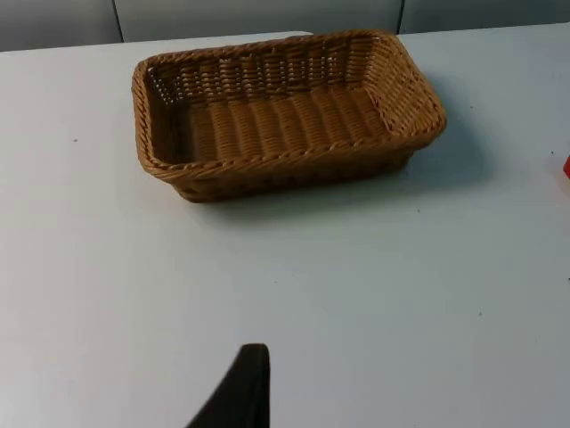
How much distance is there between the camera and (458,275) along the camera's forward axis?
1.592 ft

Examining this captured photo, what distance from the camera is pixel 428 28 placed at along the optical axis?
2.680 feet

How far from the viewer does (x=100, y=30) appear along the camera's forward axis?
2.552ft

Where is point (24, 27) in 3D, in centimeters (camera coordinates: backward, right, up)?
(-75.8, -36.3, 27.1)

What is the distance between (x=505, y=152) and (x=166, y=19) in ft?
1.610

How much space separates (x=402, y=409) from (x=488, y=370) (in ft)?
0.255

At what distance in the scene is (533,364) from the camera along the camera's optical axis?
429mm

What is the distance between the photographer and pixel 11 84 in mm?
672

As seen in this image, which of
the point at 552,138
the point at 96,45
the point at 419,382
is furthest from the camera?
the point at 96,45

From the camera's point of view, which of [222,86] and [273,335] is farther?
[222,86]

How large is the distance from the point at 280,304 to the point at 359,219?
123mm

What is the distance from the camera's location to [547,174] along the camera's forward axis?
57.3cm

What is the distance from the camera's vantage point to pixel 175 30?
78.8 centimetres

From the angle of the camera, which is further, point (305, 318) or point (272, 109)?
point (272, 109)

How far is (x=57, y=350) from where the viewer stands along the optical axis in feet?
1.423

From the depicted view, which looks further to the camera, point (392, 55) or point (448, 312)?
point (392, 55)

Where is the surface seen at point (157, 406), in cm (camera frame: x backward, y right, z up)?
(-40.5, -9.6, -13.4)

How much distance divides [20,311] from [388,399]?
306 mm

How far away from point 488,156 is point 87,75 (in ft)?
1.600

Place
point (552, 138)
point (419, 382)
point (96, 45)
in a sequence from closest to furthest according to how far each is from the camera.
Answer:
point (419, 382) < point (552, 138) < point (96, 45)

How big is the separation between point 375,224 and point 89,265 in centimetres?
26.6

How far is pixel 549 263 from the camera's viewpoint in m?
0.496

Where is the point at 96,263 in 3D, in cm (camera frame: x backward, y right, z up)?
(-49.1, -17.1, -3.5)
